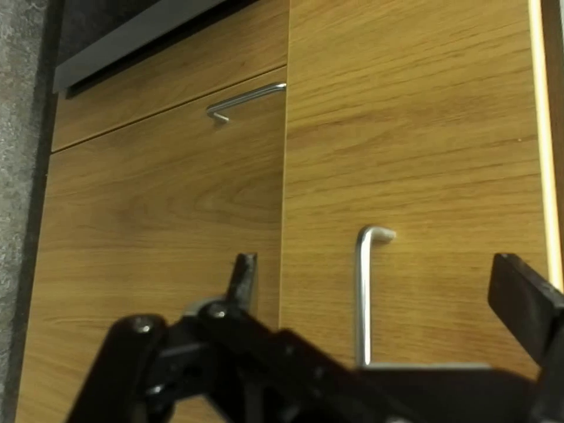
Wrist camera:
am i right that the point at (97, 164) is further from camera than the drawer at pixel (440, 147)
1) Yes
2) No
1
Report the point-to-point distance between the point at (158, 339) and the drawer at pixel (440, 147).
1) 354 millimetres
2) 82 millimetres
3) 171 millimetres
3
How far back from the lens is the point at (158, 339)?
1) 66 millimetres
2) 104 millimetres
2
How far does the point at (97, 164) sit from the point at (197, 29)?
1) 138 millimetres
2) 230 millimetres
2
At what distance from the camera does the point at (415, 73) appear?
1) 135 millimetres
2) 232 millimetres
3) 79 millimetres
2
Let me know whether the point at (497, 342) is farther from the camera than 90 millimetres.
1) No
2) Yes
2
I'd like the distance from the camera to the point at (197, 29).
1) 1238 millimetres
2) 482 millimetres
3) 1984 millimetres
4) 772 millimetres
2
